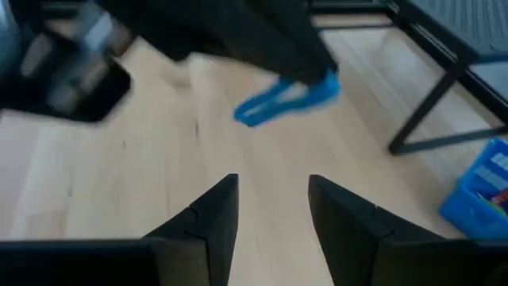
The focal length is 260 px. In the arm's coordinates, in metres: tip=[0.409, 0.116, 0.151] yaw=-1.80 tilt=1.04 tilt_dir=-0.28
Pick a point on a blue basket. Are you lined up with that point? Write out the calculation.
Blue basket: pixel (480, 221)
Going straight down, the gripper lands at: (249, 274)
Gap right in the picture ≈ 0.234 m
Gap up in the picture ≈ 0.046 m
Picture right, in the arm's axes = (cos(yaw), sin(yaw)) = (cos(-1.80), sin(-1.80)) = (-0.227, -0.974)
Picture up, in the arm's axes = (-sin(yaw), cos(yaw)) = (0.974, -0.227)
Move = gap right · picture right + gap up · picture up = 0.234 · (-0.227, -0.974) + 0.046 · (0.974, -0.227) = (-0.008, -0.238) m
Target = tip + move = (0.409, 0.116) + (-0.008, -0.238) = (0.401, -0.122) m
Distance to move = √((-0.008)² + (-0.238)²) = 0.238 m
Lined up (within 0.02 m)? 0.238 ≥ 0.02, so no
